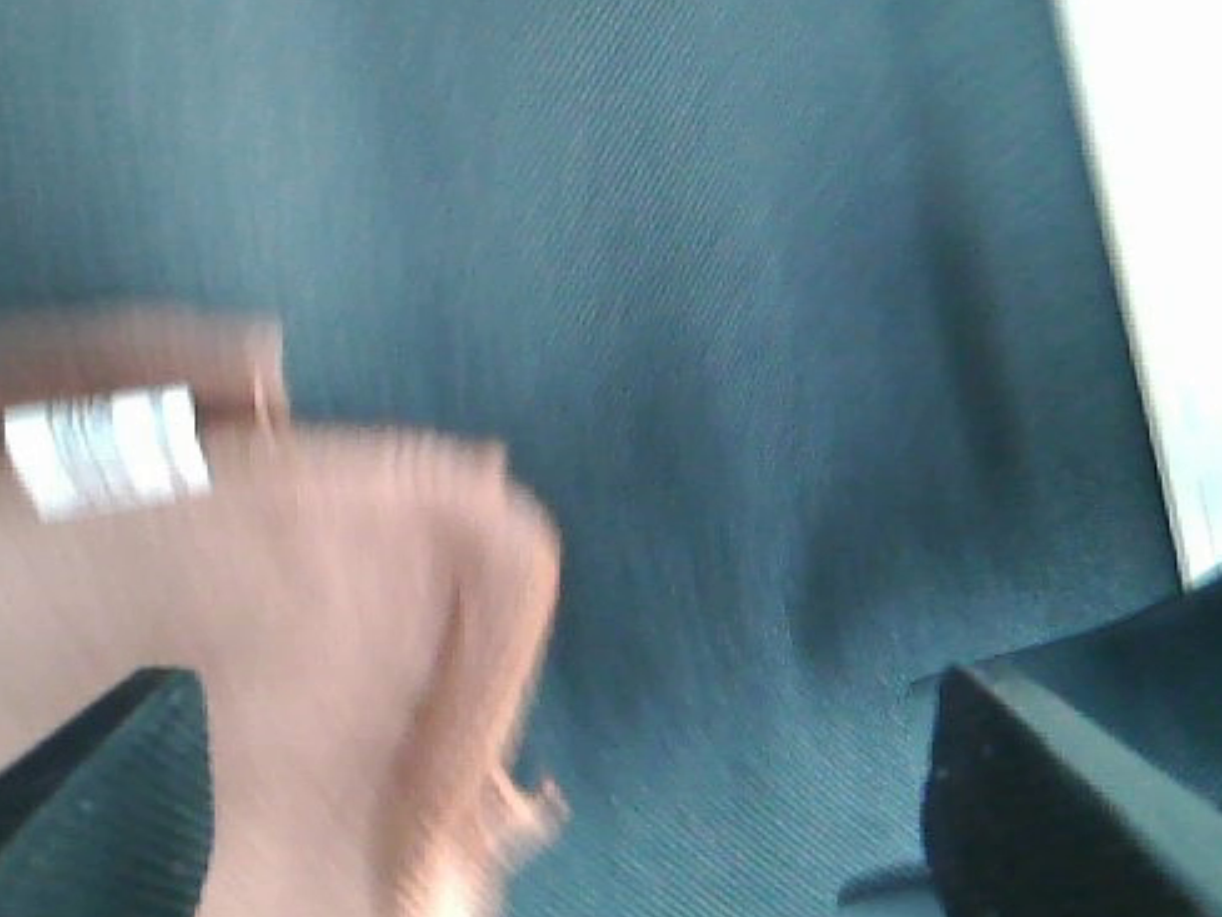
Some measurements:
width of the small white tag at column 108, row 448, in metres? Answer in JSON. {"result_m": 0.018}
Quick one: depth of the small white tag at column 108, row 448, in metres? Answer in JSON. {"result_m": 0.207}
